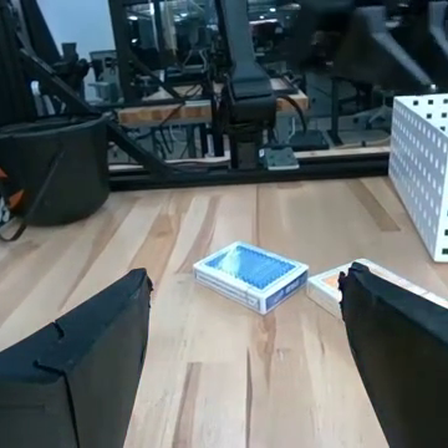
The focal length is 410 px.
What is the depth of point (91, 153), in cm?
55.0
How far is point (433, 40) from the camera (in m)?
0.34
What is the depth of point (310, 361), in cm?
29.0
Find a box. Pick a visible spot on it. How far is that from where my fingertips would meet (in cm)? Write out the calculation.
Where the fingertips would meet: pixel (253, 291), depth: about 10.9 cm
Box: pixel (256, 278), depth: about 36.8 cm
Forward = object depth - fingertip depth = 36.8 - 10.9 = 25.9 cm
Right of the fingertips: about 2.8 cm
Down from the fingertips: about 3.2 cm
Total distance = sqrt(forward^2 + right^2 + down^2) = sqrt(25.9^2 + 2.8^2 + 3.2^2) = 26.2 cm
